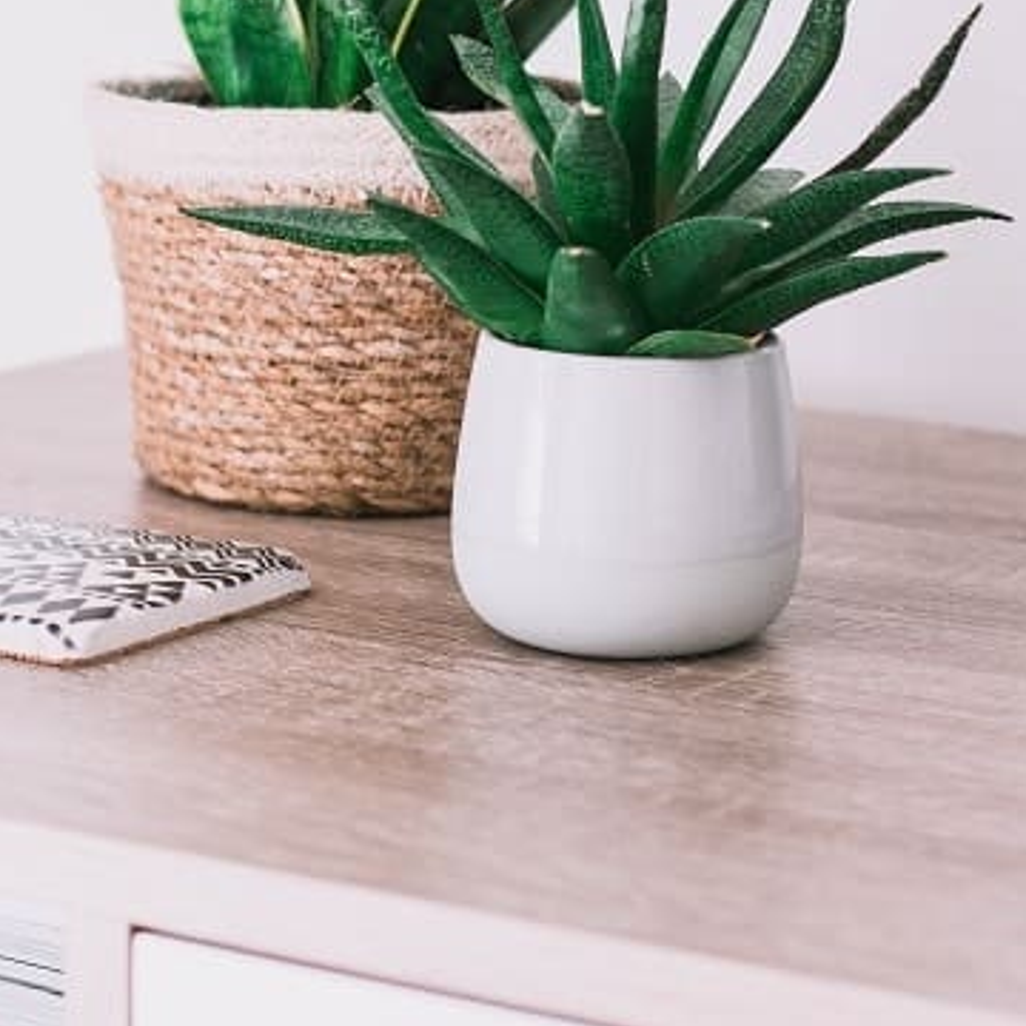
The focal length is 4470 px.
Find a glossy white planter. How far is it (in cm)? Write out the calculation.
Position in the image: (628, 500)
Edge pixels: (454, 494), (802, 505)
Size in pixels = sqrt((802 - 454)^2 + (505 - 494)^2) = 348 px
Actual size: about 8.4 cm
Distance from the camera = focal length * actual size / size in pixels = 4470 * 8.4 / 348 = 107.9 cm
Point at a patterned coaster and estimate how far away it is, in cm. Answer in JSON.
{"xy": [27, 588], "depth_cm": 109.8}
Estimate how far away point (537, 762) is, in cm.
100.3
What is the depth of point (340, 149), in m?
1.197
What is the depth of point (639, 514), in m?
1.066
